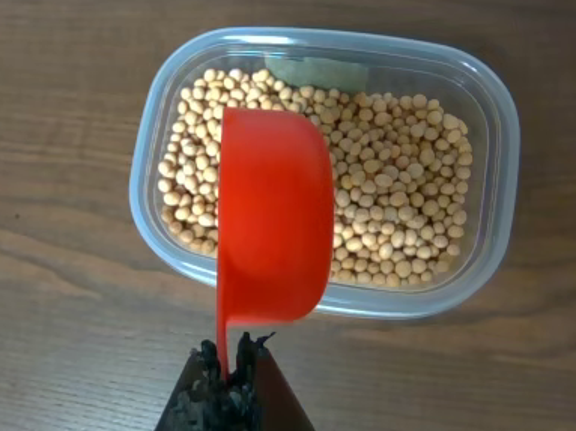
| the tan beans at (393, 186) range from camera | 0.228m |
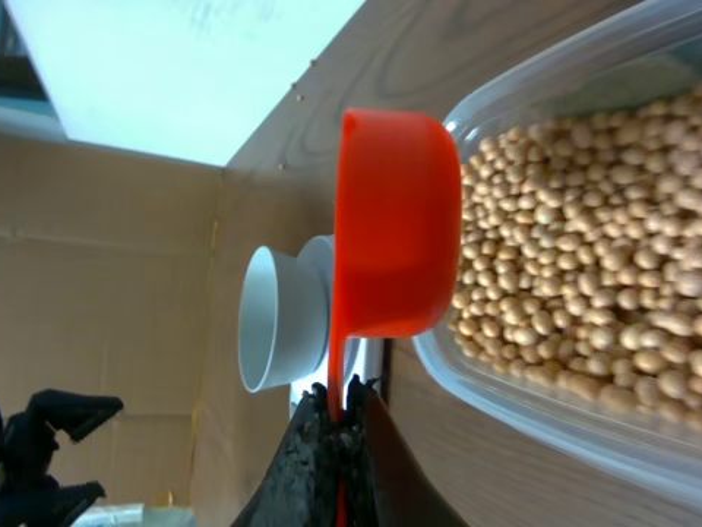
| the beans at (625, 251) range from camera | 0.146m |
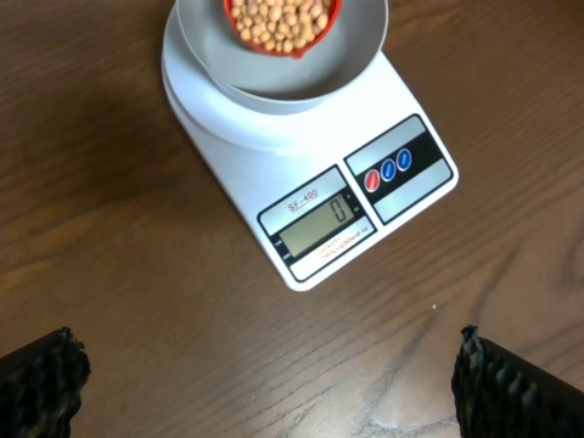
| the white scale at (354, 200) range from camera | 0.277m |
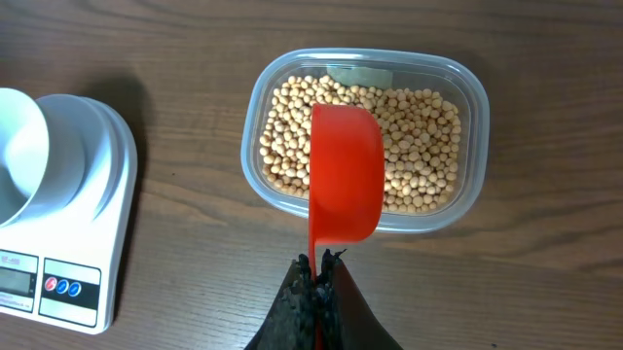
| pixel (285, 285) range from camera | 0.083m |
